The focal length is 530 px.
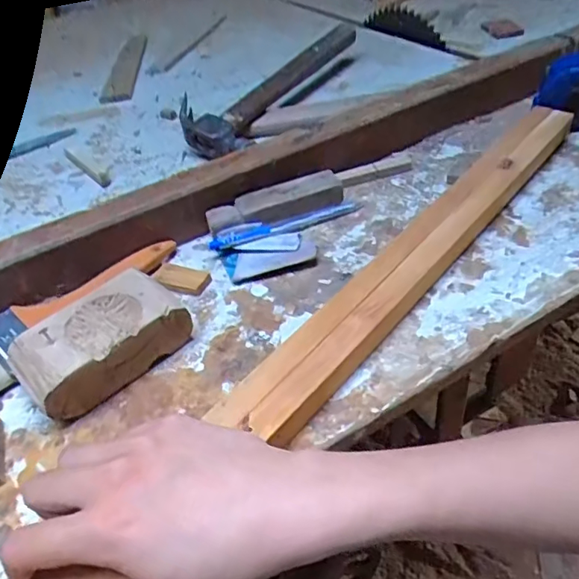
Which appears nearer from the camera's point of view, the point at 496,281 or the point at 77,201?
the point at 496,281

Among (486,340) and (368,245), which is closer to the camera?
(486,340)

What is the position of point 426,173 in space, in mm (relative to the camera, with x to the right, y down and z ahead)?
(127, -107, 488)

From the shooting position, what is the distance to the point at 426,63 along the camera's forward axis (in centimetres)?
75.1

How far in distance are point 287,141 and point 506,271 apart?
0.717ft

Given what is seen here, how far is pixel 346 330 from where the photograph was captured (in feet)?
1.055

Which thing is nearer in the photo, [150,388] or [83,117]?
[150,388]

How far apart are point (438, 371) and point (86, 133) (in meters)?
0.544

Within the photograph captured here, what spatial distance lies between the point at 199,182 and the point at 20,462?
242mm

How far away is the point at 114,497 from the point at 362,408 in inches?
5.69

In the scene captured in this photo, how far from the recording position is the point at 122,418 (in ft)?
1.050

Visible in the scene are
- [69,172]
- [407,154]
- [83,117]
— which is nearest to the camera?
[407,154]

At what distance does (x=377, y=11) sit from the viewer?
82.0 cm

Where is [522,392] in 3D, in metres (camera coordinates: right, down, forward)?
(0.530, 0.233, 1.199)

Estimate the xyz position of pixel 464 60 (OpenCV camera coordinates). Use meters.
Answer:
(0.239, -0.313, 0.722)

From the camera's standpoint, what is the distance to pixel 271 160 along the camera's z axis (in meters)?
0.450

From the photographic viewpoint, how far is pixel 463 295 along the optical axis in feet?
1.196

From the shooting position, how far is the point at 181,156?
0.580 metres

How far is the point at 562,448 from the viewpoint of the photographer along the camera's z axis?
11.07 inches

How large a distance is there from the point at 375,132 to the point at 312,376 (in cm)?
28.8

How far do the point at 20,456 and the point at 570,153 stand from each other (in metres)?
0.510

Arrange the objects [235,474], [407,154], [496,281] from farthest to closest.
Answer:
1. [407,154]
2. [496,281]
3. [235,474]

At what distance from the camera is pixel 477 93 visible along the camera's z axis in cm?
53.8
